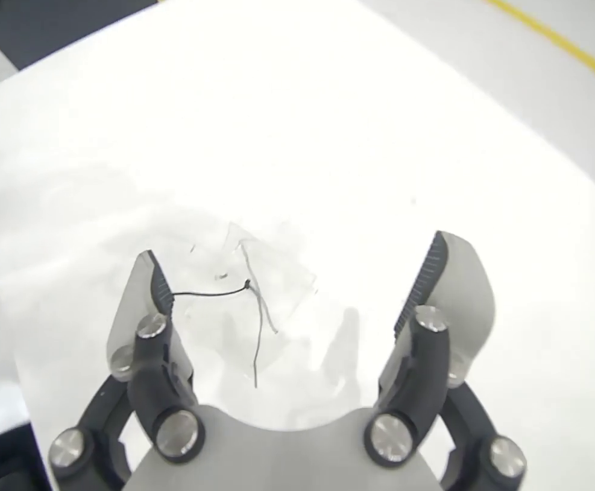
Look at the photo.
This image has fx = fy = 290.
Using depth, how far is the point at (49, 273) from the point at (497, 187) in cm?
46.6 cm

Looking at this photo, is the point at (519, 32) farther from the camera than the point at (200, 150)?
yes

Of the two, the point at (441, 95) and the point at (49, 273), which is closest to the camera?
the point at (49, 273)

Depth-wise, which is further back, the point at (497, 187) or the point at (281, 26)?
the point at (281, 26)

